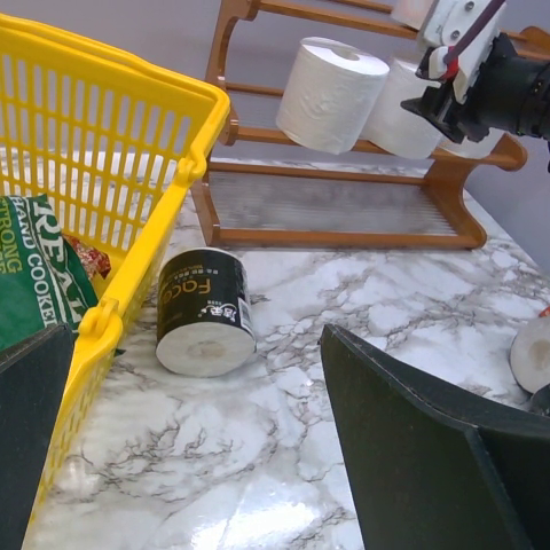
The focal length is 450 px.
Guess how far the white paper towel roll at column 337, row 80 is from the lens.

Roughly 50.5 centimetres from the viewpoint.

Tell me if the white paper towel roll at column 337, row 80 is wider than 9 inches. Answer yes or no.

No

